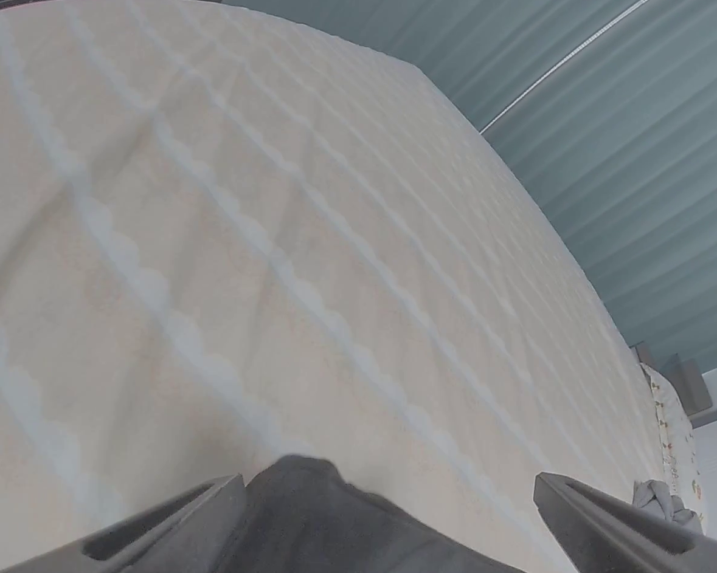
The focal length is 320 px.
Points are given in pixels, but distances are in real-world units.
Pixel (x=148, y=361) lies at a distance from pixel (x=623, y=154) of about 1.446 m.
Pixel (x=238, y=398) lies at a distance from pixel (x=528, y=440) of about 0.275 m.
Pixel (x=480, y=49) lies at a distance from pixel (x=463, y=315) of about 1.246 m.
In this photo, of pixel (x=623, y=154) and pixel (x=528, y=440), the more distant one is pixel (x=623, y=154).
